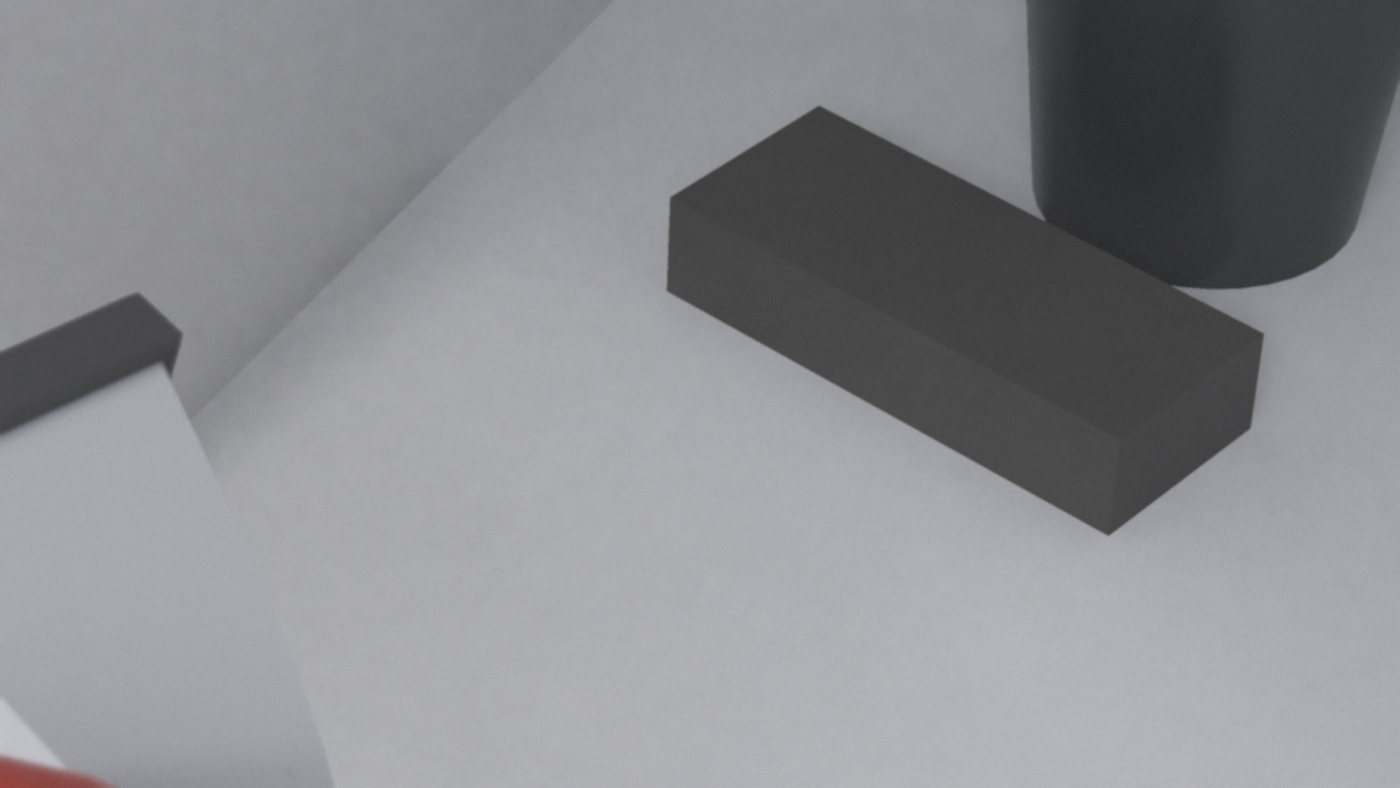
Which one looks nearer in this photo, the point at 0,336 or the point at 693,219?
the point at 0,336

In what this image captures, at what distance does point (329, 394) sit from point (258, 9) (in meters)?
0.07

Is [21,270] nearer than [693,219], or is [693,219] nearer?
[21,270]

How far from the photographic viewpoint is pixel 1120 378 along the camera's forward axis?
676 mm

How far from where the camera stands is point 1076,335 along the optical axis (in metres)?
0.69

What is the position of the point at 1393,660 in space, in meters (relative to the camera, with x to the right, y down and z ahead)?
(0.105, 0.041, 0.654)

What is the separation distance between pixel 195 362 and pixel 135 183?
0.148ft

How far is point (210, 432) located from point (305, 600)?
0.146 ft

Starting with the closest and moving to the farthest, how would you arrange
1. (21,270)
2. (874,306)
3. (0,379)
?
(0,379)
(21,270)
(874,306)

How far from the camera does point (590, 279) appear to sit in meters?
0.72

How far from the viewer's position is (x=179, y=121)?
65.7 cm

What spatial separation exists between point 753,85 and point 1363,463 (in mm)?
143

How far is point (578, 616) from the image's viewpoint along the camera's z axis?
0.66 m

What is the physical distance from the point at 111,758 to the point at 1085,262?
0.43 meters

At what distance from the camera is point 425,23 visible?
72.5 cm

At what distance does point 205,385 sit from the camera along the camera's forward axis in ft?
2.27

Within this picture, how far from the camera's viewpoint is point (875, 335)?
692mm

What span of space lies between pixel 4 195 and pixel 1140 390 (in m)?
0.18

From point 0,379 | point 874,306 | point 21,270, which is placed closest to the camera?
point 0,379

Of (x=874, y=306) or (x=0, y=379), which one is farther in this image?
(x=874, y=306)

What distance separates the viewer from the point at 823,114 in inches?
28.83

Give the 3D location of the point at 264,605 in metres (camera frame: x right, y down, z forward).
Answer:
(-0.031, 0.015, 0.304)

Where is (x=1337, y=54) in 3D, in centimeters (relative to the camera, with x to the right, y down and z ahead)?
(10.3, -5.5, 69.8)
